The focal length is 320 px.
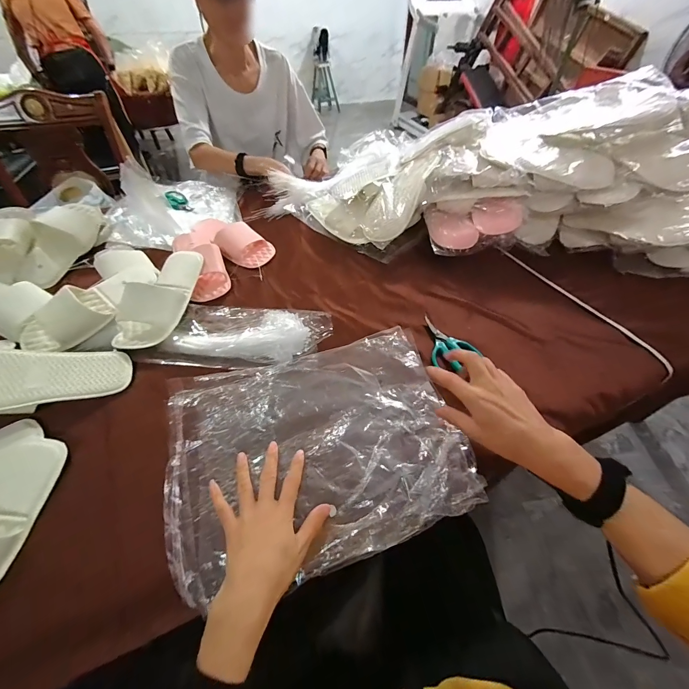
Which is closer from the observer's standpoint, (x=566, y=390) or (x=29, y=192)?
(x=566, y=390)

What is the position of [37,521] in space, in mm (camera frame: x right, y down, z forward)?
(-362, 208, 374)

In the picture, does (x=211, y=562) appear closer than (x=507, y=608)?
Yes

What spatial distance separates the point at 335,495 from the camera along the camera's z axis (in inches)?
15.50

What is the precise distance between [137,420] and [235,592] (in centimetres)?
30.5

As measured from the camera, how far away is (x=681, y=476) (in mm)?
1169

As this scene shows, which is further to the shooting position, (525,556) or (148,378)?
(525,556)

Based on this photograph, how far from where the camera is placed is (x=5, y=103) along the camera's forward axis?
3.244 ft

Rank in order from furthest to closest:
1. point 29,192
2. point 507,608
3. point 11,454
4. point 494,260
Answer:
point 29,192 → point 507,608 → point 494,260 → point 11,454

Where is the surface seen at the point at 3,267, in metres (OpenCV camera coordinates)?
(-0.696, -0.158, 0.647)

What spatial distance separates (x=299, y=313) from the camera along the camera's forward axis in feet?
1.858

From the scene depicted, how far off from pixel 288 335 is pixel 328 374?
94 mm

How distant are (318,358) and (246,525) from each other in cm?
24.5

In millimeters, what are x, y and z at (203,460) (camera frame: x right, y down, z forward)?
(-186, 154, 420)

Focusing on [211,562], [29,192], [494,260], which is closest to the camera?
[211,562]

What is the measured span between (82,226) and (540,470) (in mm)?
922

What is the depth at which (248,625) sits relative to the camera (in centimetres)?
27.8

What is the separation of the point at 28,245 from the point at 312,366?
0.689 m

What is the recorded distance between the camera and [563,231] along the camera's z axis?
75.2 centimetres

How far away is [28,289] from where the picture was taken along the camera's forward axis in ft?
1.881

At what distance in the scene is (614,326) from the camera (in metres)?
0.581

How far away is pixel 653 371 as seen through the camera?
539 millimetres

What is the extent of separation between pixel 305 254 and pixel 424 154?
0.366 metres
